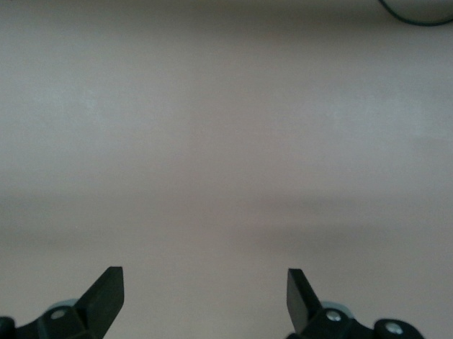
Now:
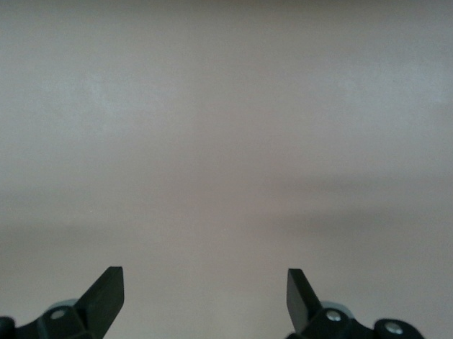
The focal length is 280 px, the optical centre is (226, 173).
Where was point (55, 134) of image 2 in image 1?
[45, 147]
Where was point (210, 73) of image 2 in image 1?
[206, 95]
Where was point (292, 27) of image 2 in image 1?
[285, 58]
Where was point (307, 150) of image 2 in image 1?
[296, 174]
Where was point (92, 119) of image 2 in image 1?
[85, 134]
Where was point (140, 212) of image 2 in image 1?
[127, 229]
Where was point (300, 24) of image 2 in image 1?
[293, 56]
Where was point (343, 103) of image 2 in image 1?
[331, 131]
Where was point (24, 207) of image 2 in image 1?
[4, 220]
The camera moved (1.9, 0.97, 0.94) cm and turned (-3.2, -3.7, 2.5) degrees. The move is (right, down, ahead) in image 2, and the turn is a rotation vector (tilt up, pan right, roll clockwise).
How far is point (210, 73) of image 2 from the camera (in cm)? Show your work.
Same point in image 1: (206, 95)
Lens distortion: small
Corrected for the turn = (206, 95) rotated by (3.2, 3.7, -2.5) degrees = (220, 79)
Parallax in x = 220 − 210 = 10 px
Pixels from centre = 220 − 226 = -6 px
Depth = (focal length × move right − pixels from centre × move ahead) / parallax = (280 × 1.9 − (-6) × 0.94) / 10 = (532 − (-5.64)) / 10 = 537.64 / 10 = 53.8 cm
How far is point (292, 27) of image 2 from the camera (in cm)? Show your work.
Same point in image 1: (285, 58)
Lens distortion: small
Corrected for the turn = (285, 58) rotated by (3.2, 3.7, -2.5) degrees = (300, 34)
Parallax in x = 300 − 292 = 8 px, too small to triangulate
Depth by eye ≈ 51.5 cm
